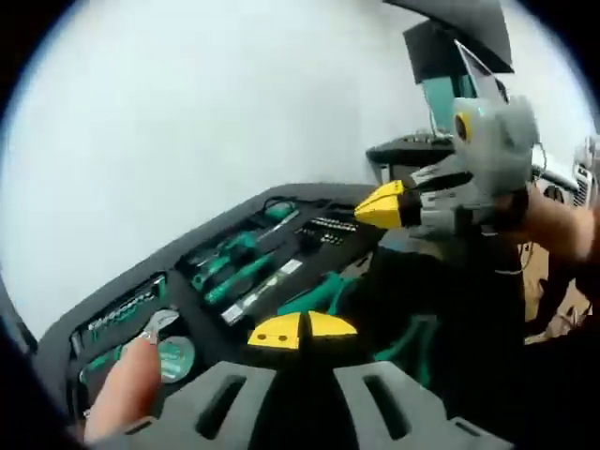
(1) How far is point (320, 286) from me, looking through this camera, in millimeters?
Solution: Maybe 180 millimeters.
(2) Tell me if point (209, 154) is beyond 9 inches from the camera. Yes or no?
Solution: yes
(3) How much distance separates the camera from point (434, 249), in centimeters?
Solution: Close to 18 centimeters.
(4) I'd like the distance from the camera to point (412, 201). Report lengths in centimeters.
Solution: That's 15 centimeters.
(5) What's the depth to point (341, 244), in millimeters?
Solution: The camera is 236 millimeters from point (341, 244).
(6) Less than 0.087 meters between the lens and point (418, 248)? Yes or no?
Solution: no
